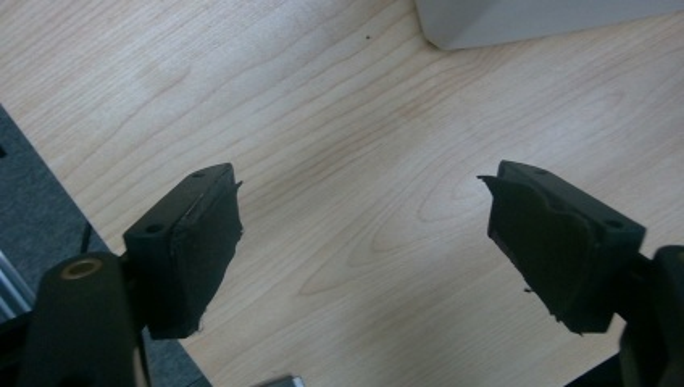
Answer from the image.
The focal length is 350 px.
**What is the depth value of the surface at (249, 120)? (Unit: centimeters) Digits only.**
18.3

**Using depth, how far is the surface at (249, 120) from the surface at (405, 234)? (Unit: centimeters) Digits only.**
10.4

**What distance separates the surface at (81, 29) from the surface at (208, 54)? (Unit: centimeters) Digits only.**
6.4

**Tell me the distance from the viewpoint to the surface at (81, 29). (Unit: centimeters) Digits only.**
17.5

